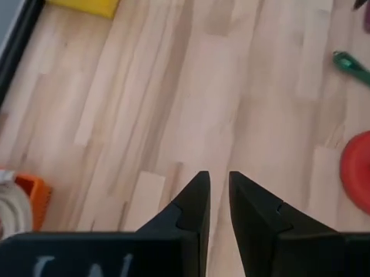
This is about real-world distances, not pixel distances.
Determine the distance from the spot at pixel <76, 83> to the spot at pixel <349, 109>.
47.5 centimeters
How far away does the spot at pixel <196, 89> sit from the point where this was shot?
43.2 centimeters
How far do you reckon the spot at pixel <82, 202> is from the spot at pixel <164, 19>?
34.8 centimeters
Is the spot at pixel <164, 19> nearer than 20 centimeters to the camera or not?
no
Tell me if the spot at pixel <222, 248> is beyond 50 centimeters from the camera.
no
